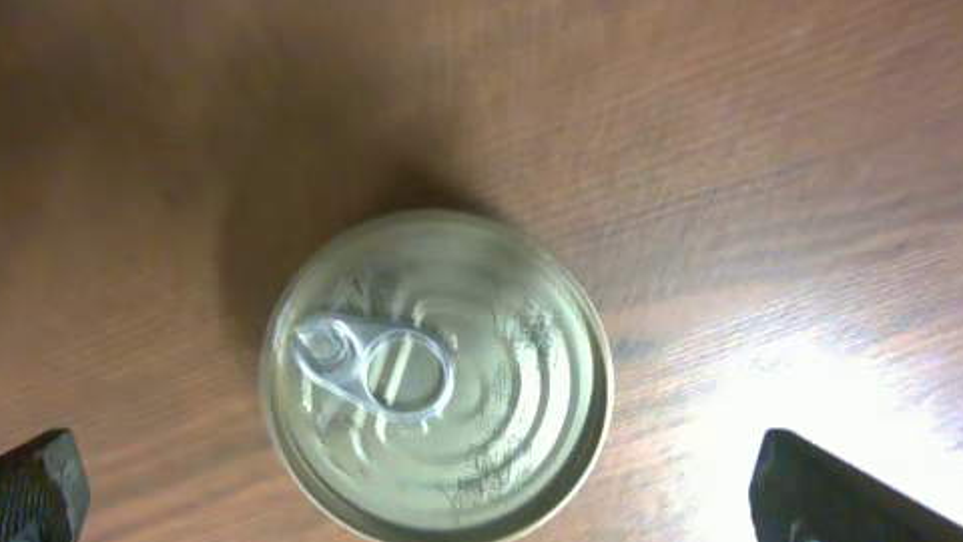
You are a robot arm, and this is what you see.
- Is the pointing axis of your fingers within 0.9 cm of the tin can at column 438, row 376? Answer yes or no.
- No
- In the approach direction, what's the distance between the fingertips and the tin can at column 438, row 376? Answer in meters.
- The tin can at column 438, row 376 is 0.047 m ahead.
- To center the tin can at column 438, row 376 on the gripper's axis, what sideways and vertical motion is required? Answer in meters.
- Move 0.004 m right and 0.021 m down.
